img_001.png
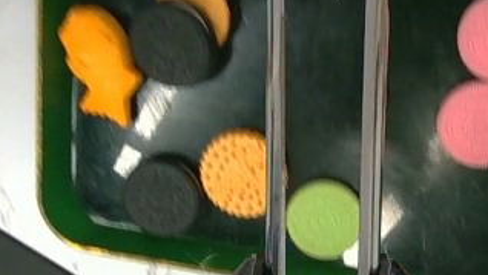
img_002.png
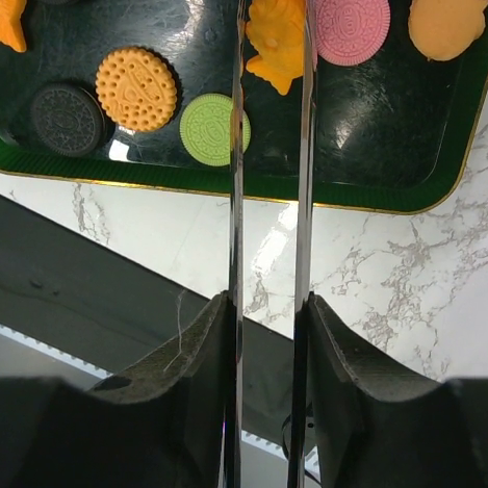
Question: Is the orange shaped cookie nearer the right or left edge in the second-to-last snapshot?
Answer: Left.

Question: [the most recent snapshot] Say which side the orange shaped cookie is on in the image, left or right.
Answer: Left.

